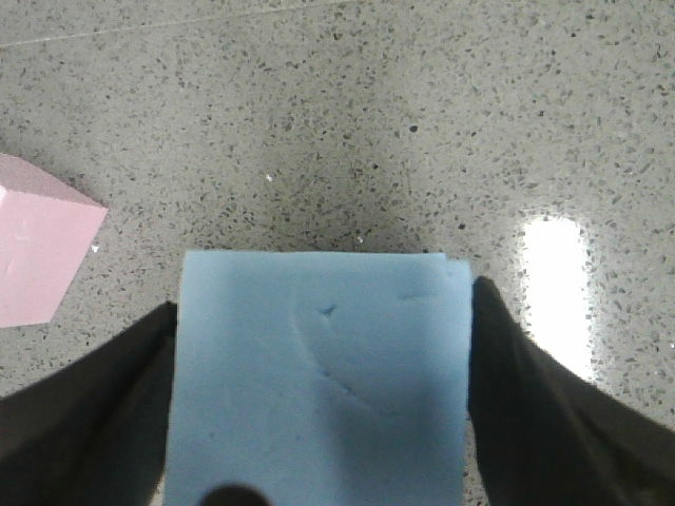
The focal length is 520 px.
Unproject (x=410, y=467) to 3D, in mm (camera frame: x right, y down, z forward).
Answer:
(13, 41, 90)

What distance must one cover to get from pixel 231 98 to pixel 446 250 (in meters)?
0.122

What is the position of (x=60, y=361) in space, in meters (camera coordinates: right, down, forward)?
(-0.132, 0.062, 0.247)

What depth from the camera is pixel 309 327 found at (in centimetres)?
9.1

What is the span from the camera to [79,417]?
0.071 m

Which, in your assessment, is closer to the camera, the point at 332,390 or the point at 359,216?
the point at 332,390

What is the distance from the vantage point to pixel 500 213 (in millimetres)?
212

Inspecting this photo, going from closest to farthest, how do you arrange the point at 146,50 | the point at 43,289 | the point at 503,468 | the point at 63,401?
the point at 63,401
the point at 503,468
the point at 43,289
the point at 146,50

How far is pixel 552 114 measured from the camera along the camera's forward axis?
0.697 ft

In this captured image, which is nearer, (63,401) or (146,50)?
(63,401)

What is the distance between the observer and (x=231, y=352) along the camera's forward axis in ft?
0.298

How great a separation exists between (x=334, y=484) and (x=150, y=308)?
6.87 inches

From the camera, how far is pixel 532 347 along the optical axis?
0.302 feet

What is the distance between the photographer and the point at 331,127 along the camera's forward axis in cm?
23.2

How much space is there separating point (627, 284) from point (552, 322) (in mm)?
31

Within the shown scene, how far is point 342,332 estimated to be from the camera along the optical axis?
9.1 cm

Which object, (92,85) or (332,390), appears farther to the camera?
(92,85)

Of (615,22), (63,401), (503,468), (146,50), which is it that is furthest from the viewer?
(146,50)

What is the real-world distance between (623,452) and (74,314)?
24.3 cm

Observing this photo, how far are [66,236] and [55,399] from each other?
0.595 feet

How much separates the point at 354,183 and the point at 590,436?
0.164 meters

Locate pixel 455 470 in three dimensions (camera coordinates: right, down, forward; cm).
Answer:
(2.0, 4.2, 9.0)

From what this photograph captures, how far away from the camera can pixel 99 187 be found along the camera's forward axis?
0.253 metres
